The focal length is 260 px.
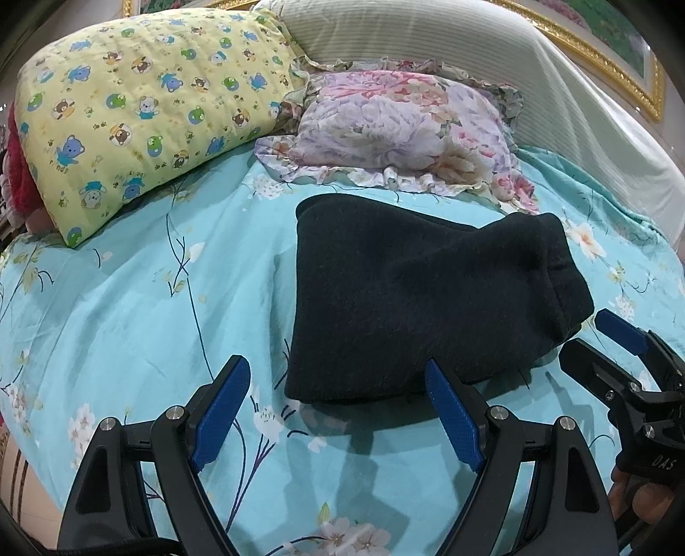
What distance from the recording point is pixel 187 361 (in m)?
0.17

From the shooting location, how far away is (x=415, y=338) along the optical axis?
0.14m

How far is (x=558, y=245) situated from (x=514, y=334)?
3.79 inches

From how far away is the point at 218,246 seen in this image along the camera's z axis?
0.24 meters

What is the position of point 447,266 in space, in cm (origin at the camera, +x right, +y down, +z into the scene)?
(7.3, -1.4, 16.4)

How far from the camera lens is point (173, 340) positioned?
6.94 inches

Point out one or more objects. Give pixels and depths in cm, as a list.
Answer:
- dark pants (423,299): 15.8 cm
- yellow bear-print pillow (141,111): 19.6 cm
- turquoise flowered bed sheet (128,308): 18.8 cm

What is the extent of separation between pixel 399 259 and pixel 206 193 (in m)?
0.27

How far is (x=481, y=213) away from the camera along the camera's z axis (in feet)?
1.05

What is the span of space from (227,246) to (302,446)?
19.5 cm

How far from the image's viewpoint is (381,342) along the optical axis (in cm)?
13.4

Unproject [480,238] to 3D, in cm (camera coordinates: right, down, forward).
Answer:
(10.3, -3.6, 16.7)

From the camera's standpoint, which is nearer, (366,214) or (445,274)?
(445,274)

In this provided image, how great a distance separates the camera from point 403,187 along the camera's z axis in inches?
13.55

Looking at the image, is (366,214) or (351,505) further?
(366,214)

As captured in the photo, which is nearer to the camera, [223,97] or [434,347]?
[434,347]

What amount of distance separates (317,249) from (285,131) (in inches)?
13.76

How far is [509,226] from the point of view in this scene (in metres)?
0.17
